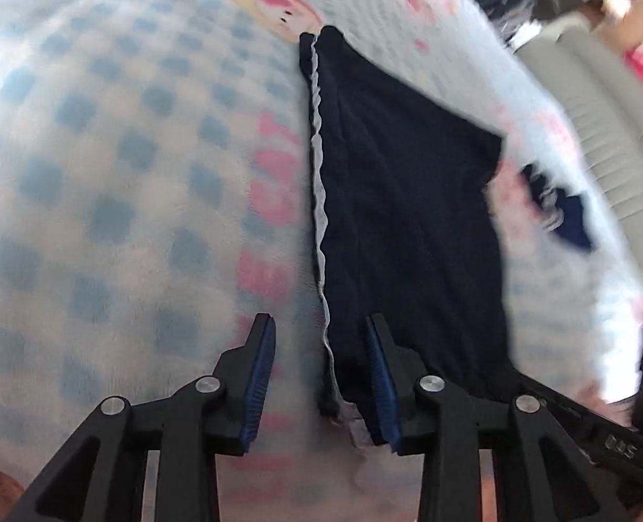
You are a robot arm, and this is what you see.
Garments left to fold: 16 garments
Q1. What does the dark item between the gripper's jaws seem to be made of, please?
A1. It seems to be made of soft fabric.

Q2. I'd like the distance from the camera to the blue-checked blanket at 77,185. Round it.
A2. Around 9 cm.

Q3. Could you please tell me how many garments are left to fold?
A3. 16 garments

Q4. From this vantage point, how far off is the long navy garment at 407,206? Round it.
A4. Around 18 cm.

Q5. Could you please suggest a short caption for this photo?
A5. Gripper over dark cloth on bedding

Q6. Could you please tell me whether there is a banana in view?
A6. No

